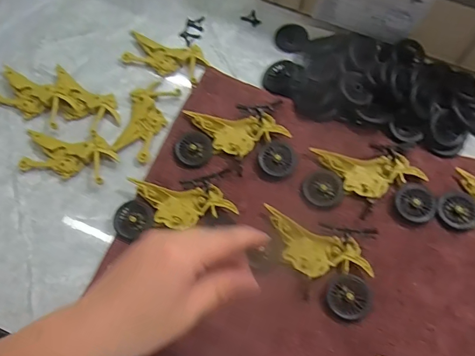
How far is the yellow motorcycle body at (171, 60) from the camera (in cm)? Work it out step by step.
Opposite edges: (121, 58), (210, 66)
Actual size ≈ 10.3 cm
Size in the image = √((210 - 121)² + (66 - 58)²) = 89 px
Focal length ≈ 400 px
Distance from the camera = focal length × actual size / size in the image = 400 × 10.3 / 89 = 46.3 cm
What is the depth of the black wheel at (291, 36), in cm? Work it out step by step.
Opposite edges: (274, 38), (308, 38)
Actual size ≈ 4.0 cm
Size in the image = 308 - 274 = 34 px
Distance from the camera = focal length × actual size / size in the image = 400 × 4.0 / 34 = 47.1 cm
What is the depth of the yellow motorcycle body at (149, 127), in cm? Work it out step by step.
Opposite edges: (177, 88), (141, 164)
Actual size ≈ 8.9 cm
Size in the image = √((177 - 141)² + (164 - 88)²) = 84 px
Distance from the camera = focal length × actual size / size in the image = 400 × 8.9 / 84 = 42.4 cm
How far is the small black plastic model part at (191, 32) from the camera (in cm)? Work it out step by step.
Opposite edges: (203, 16), (188, 46)
Actual size ≈ 3.9 cm
Size in the image = √((203 - 188)² + (46 - 16)²) = 34 px
Distance from the camera = focal length × actual size / size in the image = 400 × 3.9 / 34 = 45.9 cm
